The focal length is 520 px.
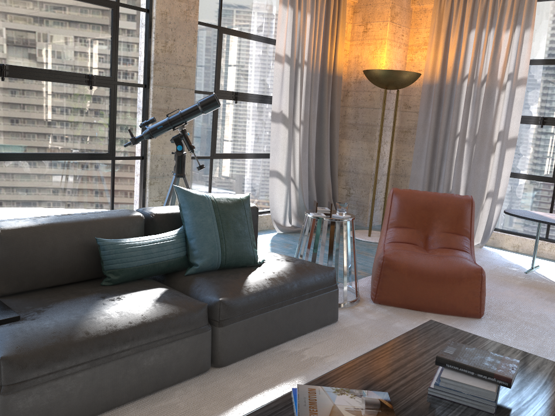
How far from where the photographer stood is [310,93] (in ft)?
18.9

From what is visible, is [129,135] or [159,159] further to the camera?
[159,159]

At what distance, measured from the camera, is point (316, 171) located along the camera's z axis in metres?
6.05

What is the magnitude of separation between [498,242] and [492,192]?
1.98 feet

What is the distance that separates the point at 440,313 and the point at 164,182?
2613mm

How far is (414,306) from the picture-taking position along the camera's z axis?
3.63 meters

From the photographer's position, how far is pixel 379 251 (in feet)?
13.4

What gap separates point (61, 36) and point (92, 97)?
1.65 ft

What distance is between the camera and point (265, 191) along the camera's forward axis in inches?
230

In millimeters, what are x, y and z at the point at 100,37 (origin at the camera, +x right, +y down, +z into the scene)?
(-1411, -1357, 4113)

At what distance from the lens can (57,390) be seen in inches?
77.4

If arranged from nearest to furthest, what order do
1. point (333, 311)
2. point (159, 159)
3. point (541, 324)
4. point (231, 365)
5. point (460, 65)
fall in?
point (231, 365) < point (333, 311) < point (541, 324) < point (159, 159) < point (460, 65)

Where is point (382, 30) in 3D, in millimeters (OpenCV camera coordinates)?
(1231, -2087, 6095)

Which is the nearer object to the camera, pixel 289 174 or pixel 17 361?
pixel 17 361

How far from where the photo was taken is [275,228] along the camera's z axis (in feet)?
18.7

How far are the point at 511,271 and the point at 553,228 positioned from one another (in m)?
1.09

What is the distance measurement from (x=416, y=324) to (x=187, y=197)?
169 cm

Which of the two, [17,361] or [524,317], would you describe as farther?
[524,317]

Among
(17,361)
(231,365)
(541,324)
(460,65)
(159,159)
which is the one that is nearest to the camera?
(17,361)

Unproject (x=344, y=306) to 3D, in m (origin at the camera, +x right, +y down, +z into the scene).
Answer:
(0.46, 0.67, 3.58)

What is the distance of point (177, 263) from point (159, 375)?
2.18 ft

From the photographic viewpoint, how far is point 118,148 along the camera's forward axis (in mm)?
4401

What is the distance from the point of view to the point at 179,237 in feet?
9.37
